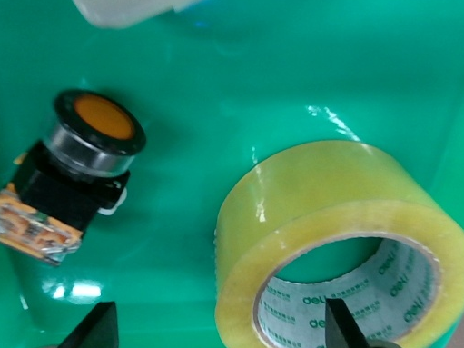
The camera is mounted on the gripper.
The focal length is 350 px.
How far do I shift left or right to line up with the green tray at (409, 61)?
Right: 7.7 cm.
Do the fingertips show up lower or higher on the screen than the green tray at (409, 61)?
Lower.
